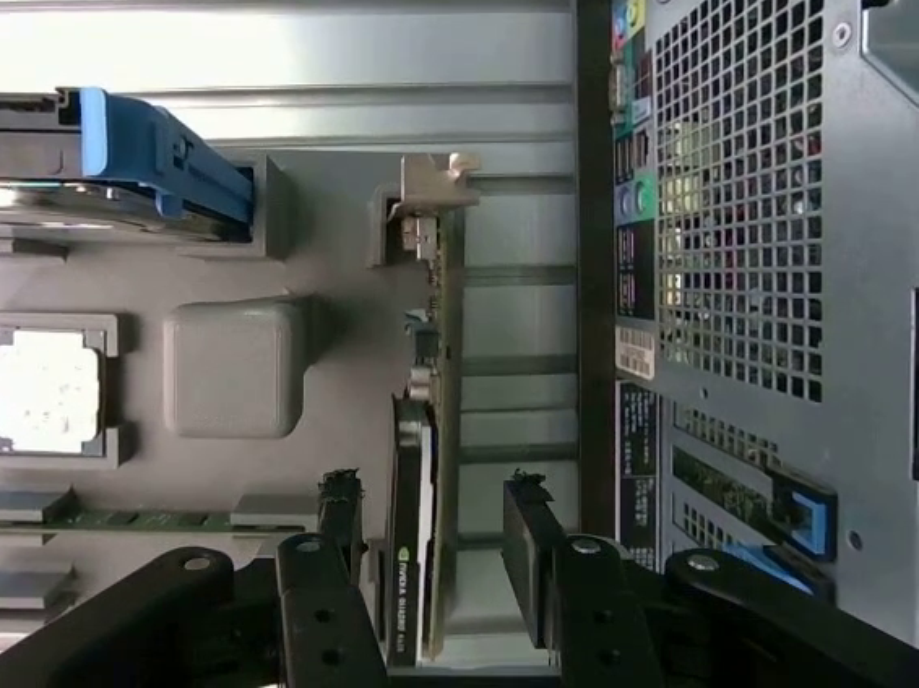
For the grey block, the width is 30 mm.
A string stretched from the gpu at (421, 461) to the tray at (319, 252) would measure 110 mm.
